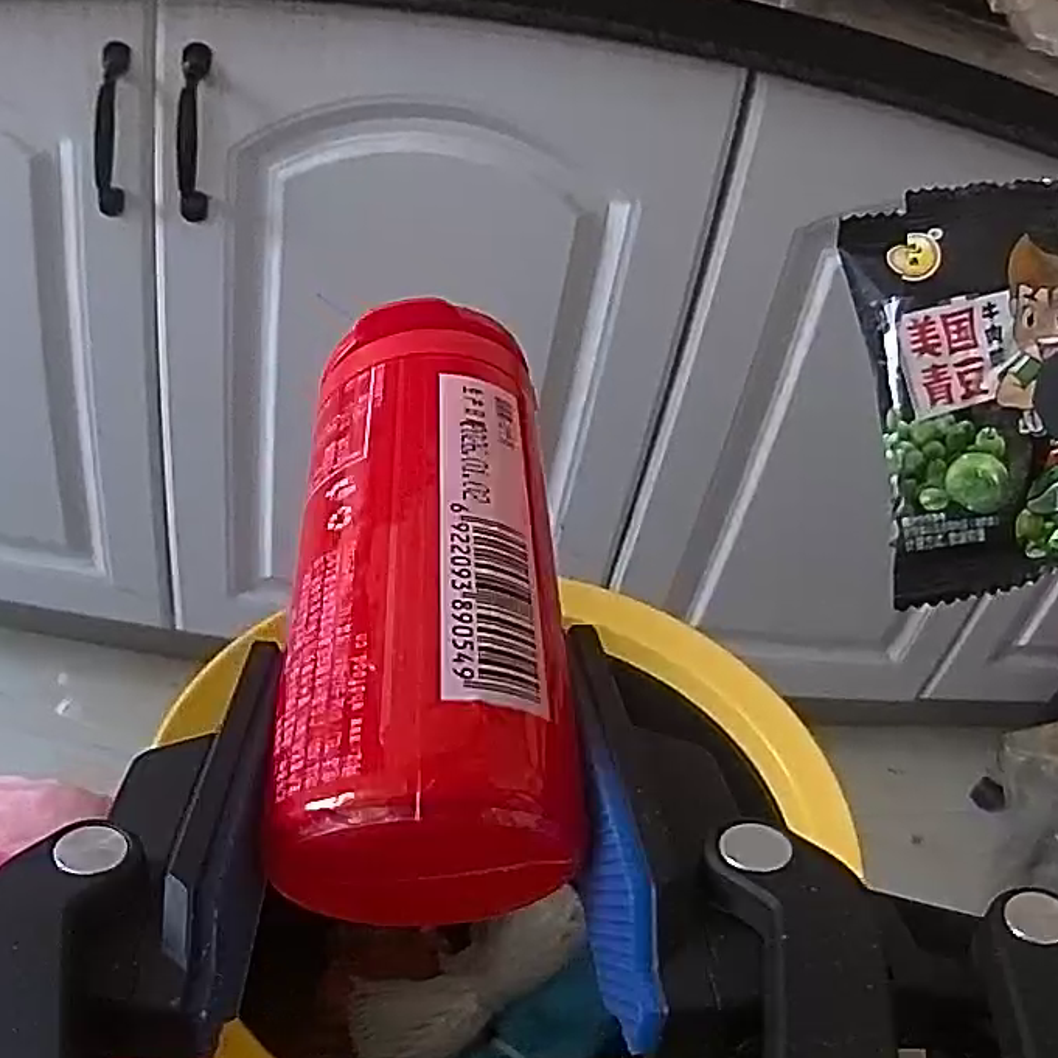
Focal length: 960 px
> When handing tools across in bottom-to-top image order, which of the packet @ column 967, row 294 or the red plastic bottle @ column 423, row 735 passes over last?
The packet
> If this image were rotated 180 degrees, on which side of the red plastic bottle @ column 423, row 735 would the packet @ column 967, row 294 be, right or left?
Left
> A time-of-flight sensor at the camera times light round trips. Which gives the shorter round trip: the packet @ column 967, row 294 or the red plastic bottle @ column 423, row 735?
The red plastic bottle
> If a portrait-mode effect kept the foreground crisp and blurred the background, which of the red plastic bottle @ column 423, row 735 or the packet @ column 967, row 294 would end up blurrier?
The packet
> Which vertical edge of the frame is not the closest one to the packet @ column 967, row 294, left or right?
Left
